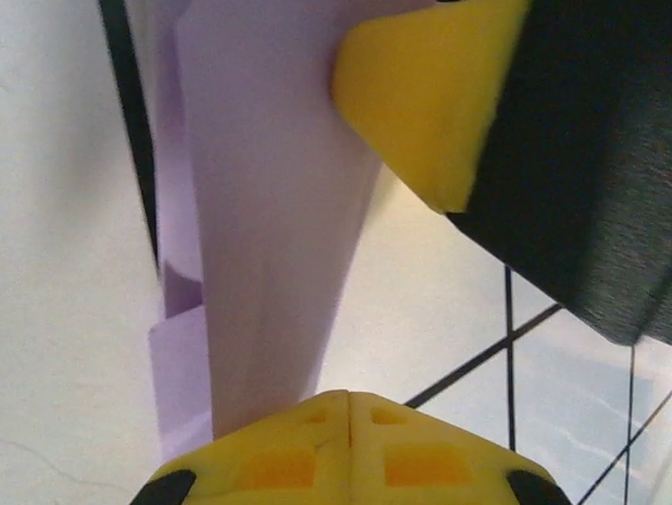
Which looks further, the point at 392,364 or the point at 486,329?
the point at 486,329

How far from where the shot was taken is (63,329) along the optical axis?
75mm

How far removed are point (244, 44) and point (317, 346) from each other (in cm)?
6.2

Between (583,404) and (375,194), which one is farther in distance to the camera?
(583,404)

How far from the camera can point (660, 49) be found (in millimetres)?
60

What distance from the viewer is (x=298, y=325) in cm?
10.4

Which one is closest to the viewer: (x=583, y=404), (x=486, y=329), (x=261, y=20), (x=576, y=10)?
(x=576, y=10)

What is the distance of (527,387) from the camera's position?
0.171 meters

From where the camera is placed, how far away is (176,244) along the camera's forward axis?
8.4 cm

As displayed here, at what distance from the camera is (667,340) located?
0.081m

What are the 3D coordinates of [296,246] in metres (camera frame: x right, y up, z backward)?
(-0.008, 0.001, -0.100)

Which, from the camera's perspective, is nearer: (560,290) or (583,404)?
(560,290)

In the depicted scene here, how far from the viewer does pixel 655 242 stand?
0.069m

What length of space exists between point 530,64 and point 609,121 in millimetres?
13

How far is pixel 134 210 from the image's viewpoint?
7.9 centimetres

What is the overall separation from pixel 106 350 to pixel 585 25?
0.275ft

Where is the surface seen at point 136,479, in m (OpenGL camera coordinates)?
(-0.035, -0.039, -0.087)

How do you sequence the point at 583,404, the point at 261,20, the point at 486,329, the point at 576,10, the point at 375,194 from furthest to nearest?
1. the point at 583,404
2. the point at 486,329
3. the point at 375,194
4. the point at 261,20
5. the point at 576,10

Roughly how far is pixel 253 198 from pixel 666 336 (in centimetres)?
7.4

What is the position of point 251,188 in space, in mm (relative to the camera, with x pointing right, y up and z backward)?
(-16, 12, -91)

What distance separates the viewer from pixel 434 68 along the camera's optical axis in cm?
7.5

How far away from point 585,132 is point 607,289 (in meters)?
0.024

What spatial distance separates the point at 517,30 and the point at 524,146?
0.015m
